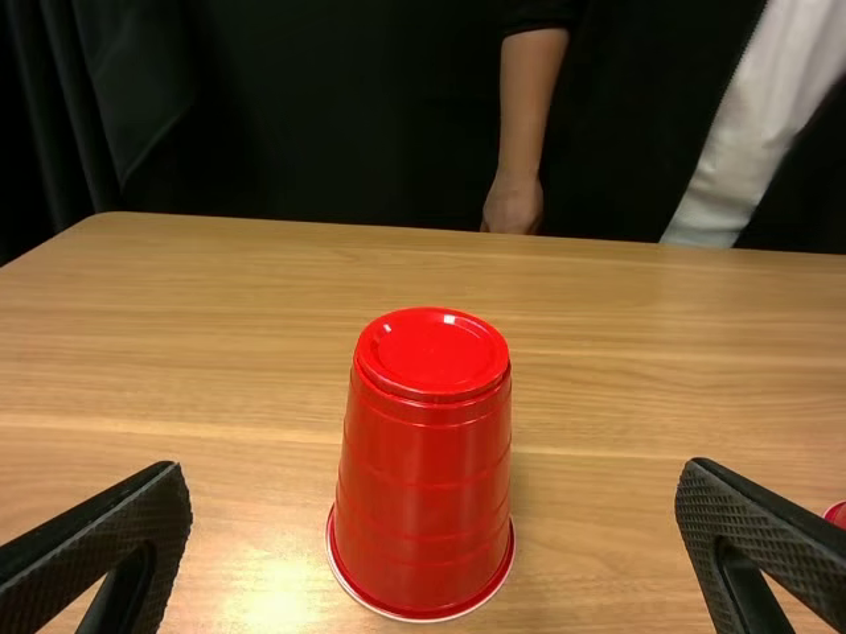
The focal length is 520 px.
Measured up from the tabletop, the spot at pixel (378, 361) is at 11.1 centimetres.
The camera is 23.0 centimetres above the tabletop.
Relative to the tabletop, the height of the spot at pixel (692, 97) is 15.9 centimetres.
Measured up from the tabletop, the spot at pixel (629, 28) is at 22.1 centimetres.
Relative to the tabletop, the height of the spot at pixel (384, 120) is 10.1 centimetres.
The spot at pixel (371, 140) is 7.6 centimetres above the tabletop.
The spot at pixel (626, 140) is 10.5 centimetres above the tabletop.
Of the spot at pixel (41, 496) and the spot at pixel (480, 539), the spot at pixel (41, 496) is lower.
